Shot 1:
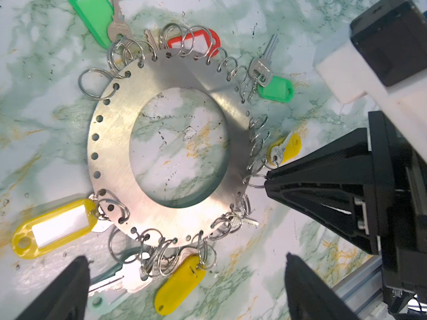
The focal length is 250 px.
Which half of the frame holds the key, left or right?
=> left
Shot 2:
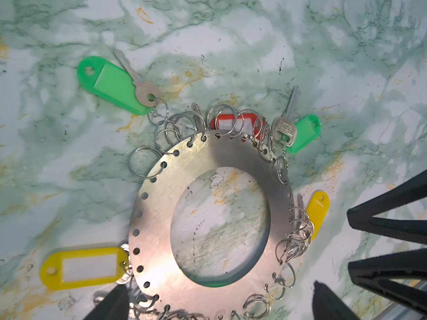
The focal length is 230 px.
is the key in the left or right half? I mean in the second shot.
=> left
